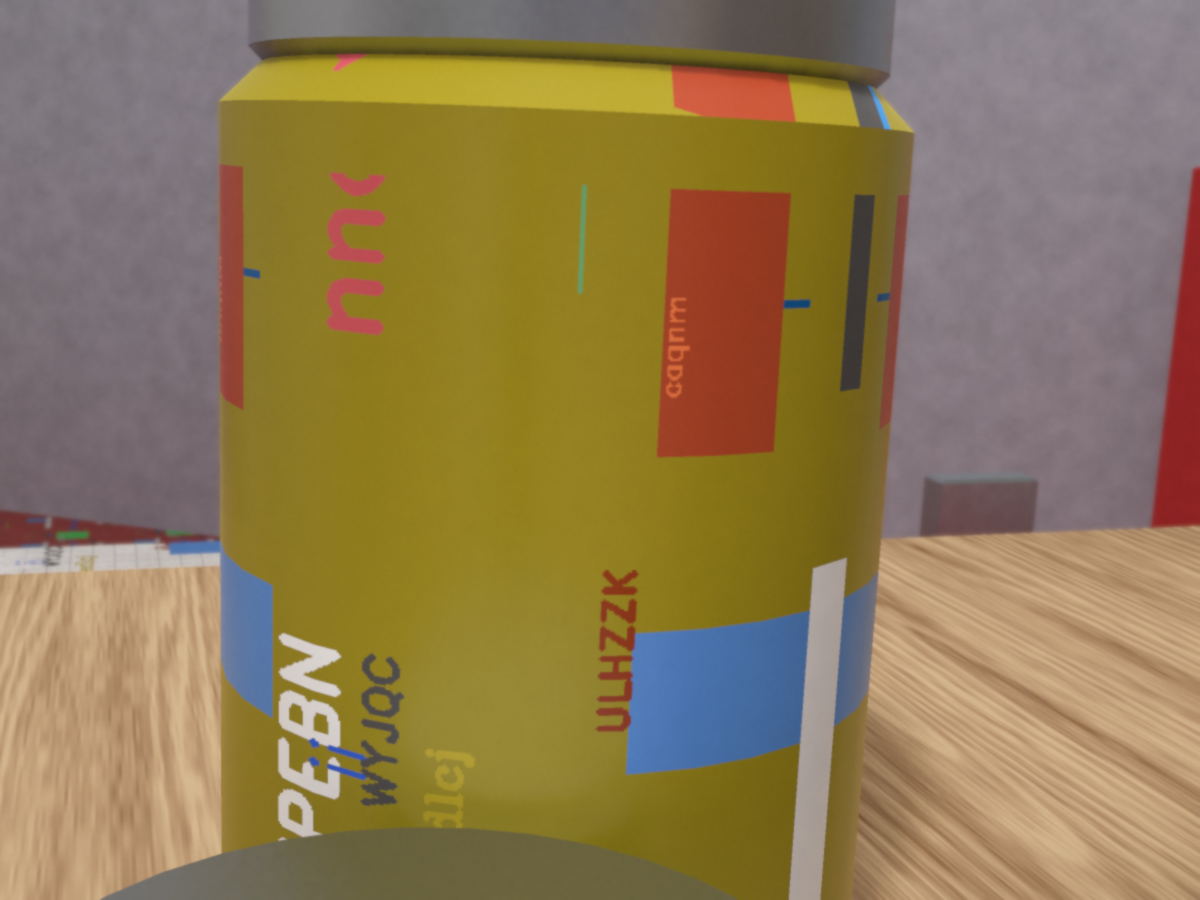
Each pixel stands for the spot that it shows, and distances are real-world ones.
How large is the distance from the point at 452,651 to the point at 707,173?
59 millimetres

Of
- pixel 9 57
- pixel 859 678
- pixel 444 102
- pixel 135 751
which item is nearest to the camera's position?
pixel 444 102

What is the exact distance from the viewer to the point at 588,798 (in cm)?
16.9

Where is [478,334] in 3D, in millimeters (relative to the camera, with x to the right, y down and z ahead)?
(-13, -12, 159)

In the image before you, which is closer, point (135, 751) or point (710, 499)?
point (710, 499)

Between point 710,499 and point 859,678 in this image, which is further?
point 859,678

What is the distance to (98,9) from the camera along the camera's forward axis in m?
3.555

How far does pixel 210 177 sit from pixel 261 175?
3.544 metres

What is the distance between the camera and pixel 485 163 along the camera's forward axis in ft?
0.511

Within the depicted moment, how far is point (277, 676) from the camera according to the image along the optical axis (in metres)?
0.179

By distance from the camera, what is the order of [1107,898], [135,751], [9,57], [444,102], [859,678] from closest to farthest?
[444,102] → [859,678] → [1107,898] → [135,751] → [9,57]

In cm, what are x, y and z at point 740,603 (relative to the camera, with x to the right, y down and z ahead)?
(1.6, 1.7, 17.1)

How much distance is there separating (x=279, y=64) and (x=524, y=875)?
0.095 m

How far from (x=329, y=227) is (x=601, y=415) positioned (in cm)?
3.6

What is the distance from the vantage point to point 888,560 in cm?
42.4

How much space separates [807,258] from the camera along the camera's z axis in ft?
0.547

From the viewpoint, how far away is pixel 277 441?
17.4 centimetres

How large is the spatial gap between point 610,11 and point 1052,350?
3.083m

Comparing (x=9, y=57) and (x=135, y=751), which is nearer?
(x=135, y=751)

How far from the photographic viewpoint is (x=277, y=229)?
0.169 m

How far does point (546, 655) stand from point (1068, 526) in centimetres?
313.9

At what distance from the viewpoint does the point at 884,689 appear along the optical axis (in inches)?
12.54

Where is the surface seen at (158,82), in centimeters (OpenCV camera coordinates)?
(-103.9, -86.5, 354.4)
